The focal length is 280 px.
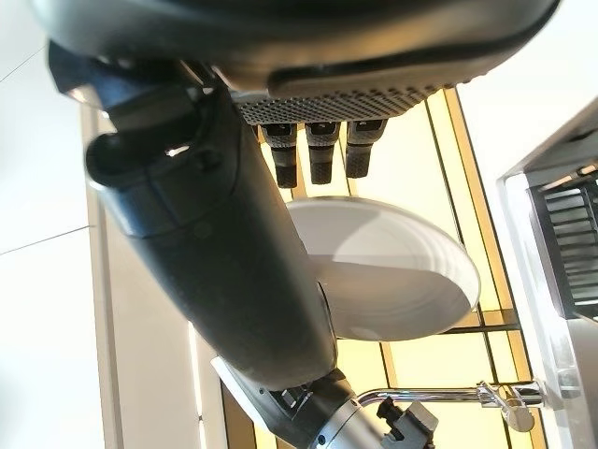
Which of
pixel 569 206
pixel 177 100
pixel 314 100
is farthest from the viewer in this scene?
pixel 569 206

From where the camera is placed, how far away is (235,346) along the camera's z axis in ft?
0.243

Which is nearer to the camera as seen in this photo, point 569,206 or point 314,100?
point 314,100

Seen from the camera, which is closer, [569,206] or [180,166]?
[180,166]

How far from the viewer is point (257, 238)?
6.1 centimetres

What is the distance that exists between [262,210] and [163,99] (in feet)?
0.087

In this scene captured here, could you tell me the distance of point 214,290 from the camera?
62 mm

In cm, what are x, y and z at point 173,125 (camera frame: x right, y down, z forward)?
(-2.1, -1.9, 4.9)

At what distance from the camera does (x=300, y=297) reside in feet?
0.246

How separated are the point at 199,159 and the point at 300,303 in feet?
0.147

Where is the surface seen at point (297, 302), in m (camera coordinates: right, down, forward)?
(0.000, 0.018, 0.074)

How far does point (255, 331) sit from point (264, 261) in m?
0.020

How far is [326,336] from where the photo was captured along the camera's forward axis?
9.0 cm

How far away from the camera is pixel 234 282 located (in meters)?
0.063

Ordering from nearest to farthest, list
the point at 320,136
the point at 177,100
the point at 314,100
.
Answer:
the point at 177,100, the point at 314,100, the point at 320,136

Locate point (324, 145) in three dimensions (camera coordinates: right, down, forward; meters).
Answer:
(0.014, -0.047, 0.150)

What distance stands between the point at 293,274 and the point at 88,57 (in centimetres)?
5.7

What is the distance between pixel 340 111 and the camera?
82 millimetres

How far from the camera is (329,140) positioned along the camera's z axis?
14.6cm

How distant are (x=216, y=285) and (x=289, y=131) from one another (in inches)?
3.66

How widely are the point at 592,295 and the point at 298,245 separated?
59.0cm

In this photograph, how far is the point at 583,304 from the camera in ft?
1.445

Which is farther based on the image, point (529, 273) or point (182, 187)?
point (529, 273)
